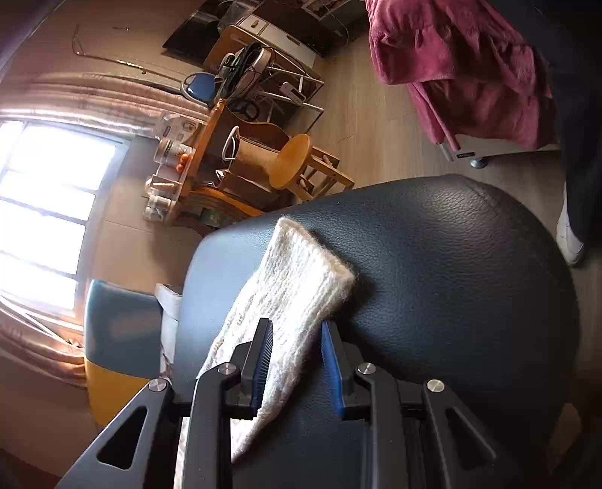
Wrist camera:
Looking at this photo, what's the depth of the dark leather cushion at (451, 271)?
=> 79 mm
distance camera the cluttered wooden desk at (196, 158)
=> 672 mm
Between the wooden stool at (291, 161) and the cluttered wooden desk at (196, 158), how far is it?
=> 334 mm
